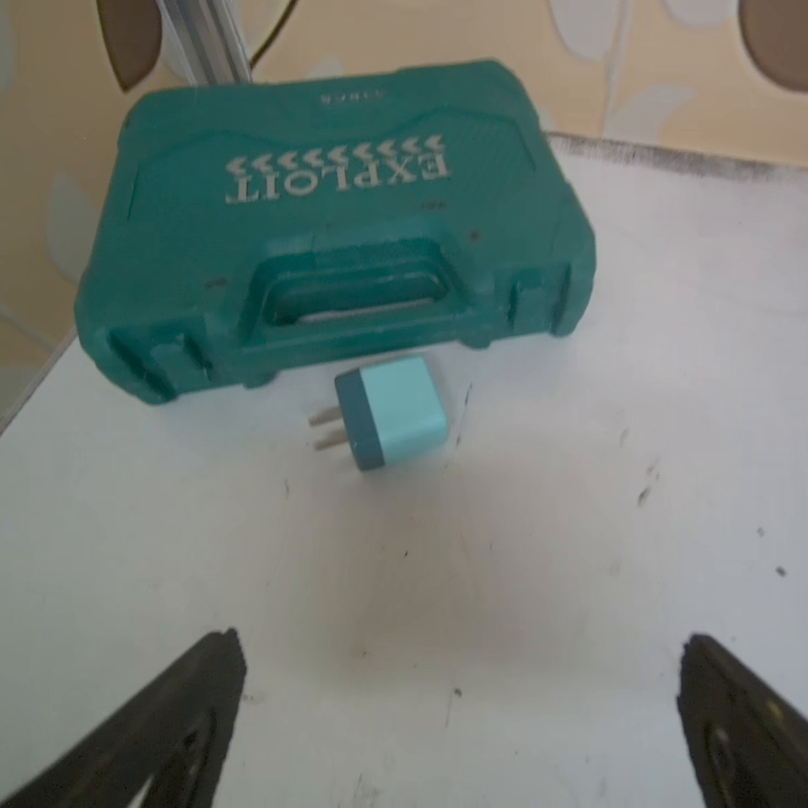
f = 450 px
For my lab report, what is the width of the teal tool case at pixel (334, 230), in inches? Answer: 9.2 in
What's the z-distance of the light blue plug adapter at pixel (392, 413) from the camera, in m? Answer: 0.201 m
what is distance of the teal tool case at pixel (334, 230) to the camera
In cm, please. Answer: 21.8 cm
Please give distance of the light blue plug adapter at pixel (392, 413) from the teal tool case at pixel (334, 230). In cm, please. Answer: 9.0 cm
